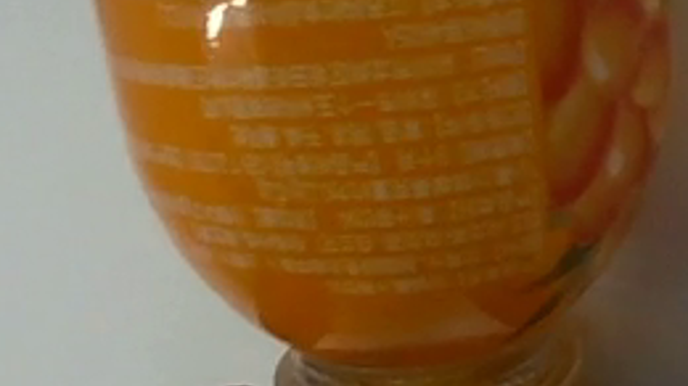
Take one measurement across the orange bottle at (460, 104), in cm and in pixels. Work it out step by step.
Physical size ≈ 5.6 cm
Endpoints: (120, 104), (665, 104)
Apparent size = 665 − 120 = 545 px
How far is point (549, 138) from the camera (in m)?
0.10
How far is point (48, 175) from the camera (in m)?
0.20
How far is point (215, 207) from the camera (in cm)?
10.2
